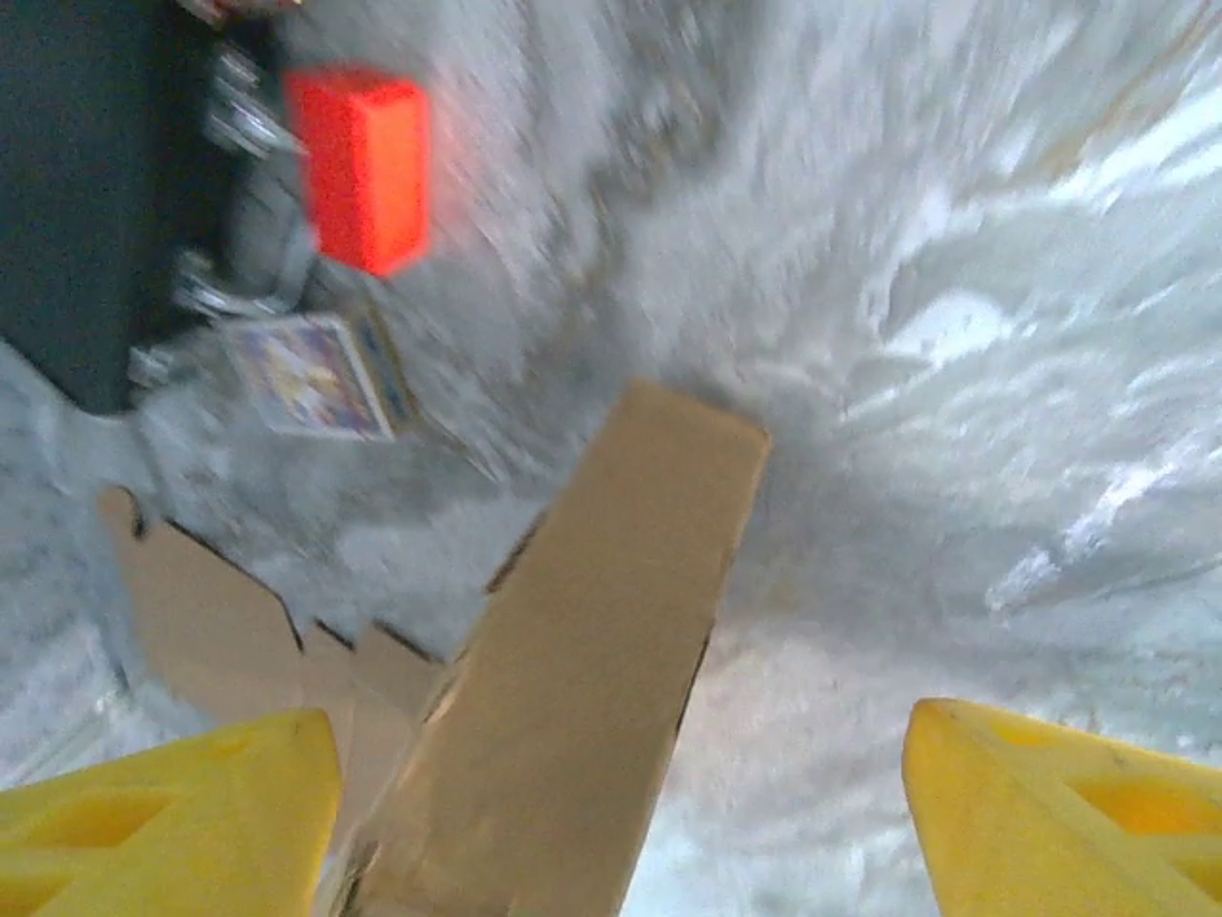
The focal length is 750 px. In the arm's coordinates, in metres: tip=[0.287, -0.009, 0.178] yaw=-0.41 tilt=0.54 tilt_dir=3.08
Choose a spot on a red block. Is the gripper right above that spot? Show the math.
Red block: pixel (358, 115)
Spot straight below the gripper: (900, 280)
Offset right in the picture: about -0.164 m
Offset up in the picture: about 0.039 m
Picture right, in the arm's axes = (cos(yaw), sin(yaw)) = (cos(-0.41), sin(-0.41)) = (0.917, -0.399)
Picture up, in the arm's axes = (-sin(yaw), cos(yaw)) = (0.399, 0.917)
Move = offset right * picture right + offset up * picture up = -0.164 * (0.917, -0.399) + 0.039 * (0.399, 0.917) = (-0.135, 0.101) m
Target = tip + move = (0.287, -0.009) + (-0.135, 0.101) = (0.152, 0.092) m
Distance to move = sqrt((-0.135)^2 + 0.101^2) = 0.169 m
Lined up (within 0.02 m)? 0.169 >= 0.02, so no
